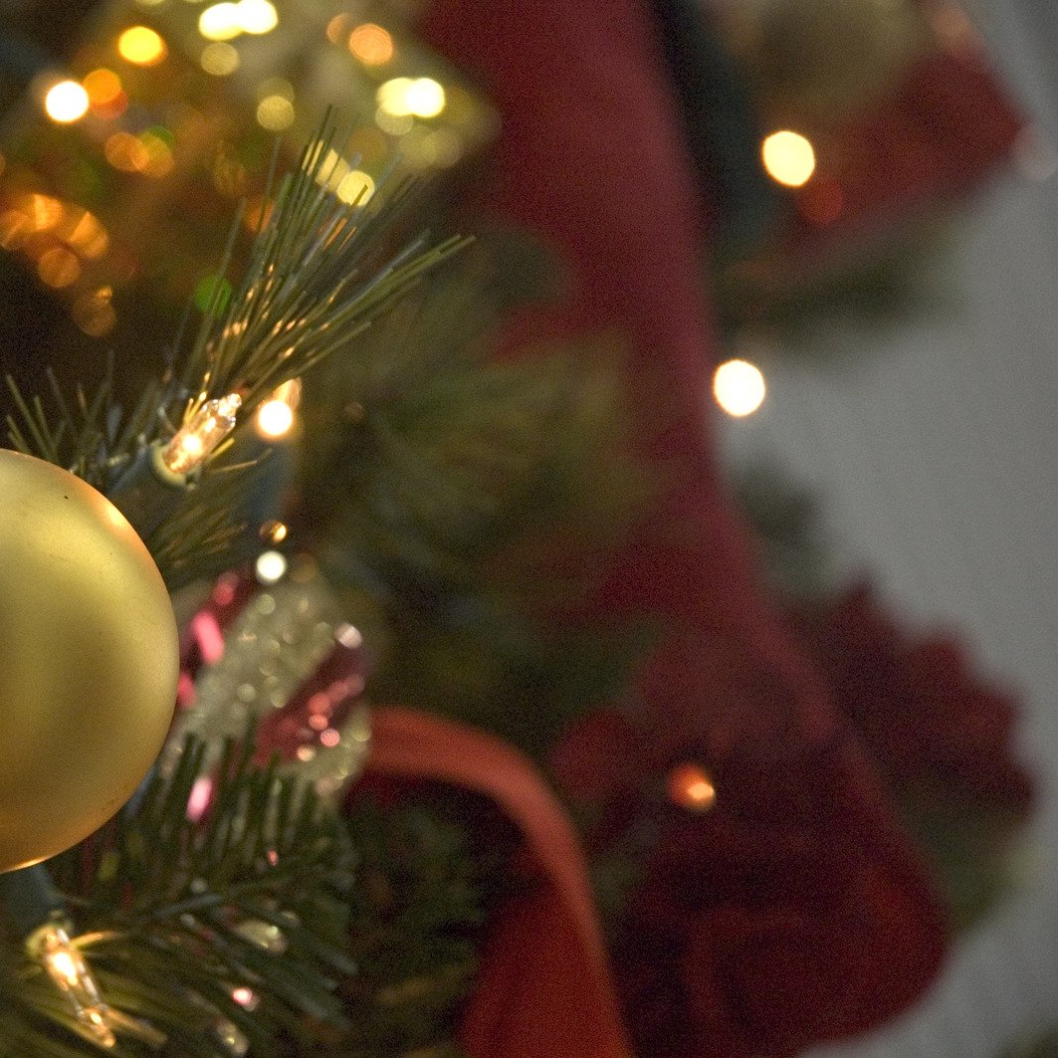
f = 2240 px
Query: Width across the string light seen at (83,988), please. Report lengths in m. Leave out the unit.
Result: 0.005
Query: what depth is the string light seen at (83,988) at
Report lengths in m. Leave out the unit.
Result: 0.344
